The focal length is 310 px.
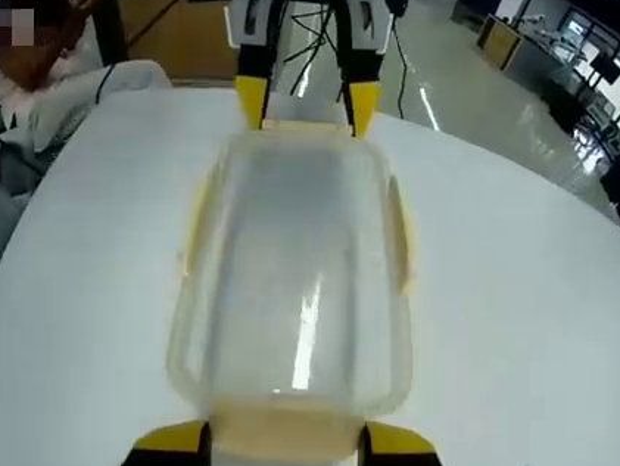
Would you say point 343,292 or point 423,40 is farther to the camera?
point 423,40

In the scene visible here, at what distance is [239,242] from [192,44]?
162.6 centimetres

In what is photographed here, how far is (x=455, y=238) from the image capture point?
0.322m

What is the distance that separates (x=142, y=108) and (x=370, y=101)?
31.9 centimetres

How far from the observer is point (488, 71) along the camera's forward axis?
10.595 ft

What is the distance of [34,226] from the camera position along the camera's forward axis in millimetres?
232

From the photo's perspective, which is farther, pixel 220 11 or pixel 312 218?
pixel 220 11

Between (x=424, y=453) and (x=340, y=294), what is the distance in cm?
13.2

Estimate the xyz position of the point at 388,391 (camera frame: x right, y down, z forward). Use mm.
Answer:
(58, 111, 196)

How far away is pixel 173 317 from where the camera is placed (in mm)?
217

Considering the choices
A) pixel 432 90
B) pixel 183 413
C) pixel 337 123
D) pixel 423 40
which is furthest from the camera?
pixel 423 40

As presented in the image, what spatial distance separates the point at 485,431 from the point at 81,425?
0.344 metres

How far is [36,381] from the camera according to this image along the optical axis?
0.157 meters

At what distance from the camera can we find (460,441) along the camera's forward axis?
0.200 meters

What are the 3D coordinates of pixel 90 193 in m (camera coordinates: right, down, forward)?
(-0.228, -0.049, 0.266)

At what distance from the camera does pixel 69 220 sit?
0.803 ft

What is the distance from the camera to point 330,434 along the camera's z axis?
100mm

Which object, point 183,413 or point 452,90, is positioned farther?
point 452,90

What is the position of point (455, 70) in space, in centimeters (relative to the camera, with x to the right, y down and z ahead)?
(162.6, -183.7, 282.1)

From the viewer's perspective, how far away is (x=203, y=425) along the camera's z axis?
90 millimetres

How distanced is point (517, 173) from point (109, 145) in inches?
24.12

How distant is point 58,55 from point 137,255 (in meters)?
0.917

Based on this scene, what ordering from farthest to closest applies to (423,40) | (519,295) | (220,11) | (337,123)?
(423,40) > (220,11) > (337,123) > (519,295)
